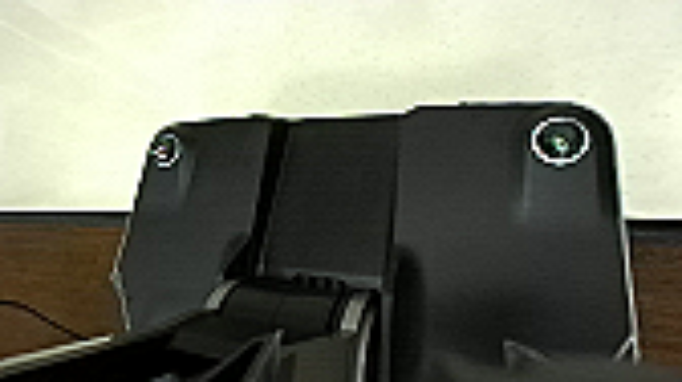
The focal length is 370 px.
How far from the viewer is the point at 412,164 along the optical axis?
0.443 metres

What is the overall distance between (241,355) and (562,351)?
34.1cm

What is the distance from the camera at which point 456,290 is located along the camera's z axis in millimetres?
389

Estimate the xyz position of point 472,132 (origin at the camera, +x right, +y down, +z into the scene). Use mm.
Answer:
(156, -69, 433)

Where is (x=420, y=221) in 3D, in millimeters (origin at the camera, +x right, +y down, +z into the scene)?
(91, 36, 420)

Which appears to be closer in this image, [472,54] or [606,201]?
[606,201]

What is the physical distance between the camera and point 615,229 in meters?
0.367

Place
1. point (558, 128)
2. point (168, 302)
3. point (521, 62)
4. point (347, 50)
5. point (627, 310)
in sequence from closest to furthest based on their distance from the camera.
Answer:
point (627, 310)
point (558, 128)
point (168, 302)
point (521, 62)
point (347, 50)

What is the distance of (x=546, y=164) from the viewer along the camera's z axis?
39.8cm

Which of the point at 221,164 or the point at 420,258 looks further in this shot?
the point at 221,164

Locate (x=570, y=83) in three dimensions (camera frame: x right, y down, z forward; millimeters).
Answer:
(412, -193, 658)

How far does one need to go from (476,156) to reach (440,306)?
0.175 m

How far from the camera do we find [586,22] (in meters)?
0.667

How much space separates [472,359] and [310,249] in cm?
22.7

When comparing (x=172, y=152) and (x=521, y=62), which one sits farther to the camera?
(x=521, y=62)

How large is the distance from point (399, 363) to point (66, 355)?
284 millimetres

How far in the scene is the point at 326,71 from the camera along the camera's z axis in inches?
32.65

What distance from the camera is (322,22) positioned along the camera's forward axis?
0.861 meters

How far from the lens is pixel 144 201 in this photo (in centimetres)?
56.6

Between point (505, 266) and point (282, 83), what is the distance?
66.0cm

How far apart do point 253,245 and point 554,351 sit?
358 mm

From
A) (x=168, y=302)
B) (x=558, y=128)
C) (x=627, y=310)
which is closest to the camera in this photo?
(x=627, y=310)

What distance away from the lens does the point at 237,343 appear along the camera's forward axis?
276 mm
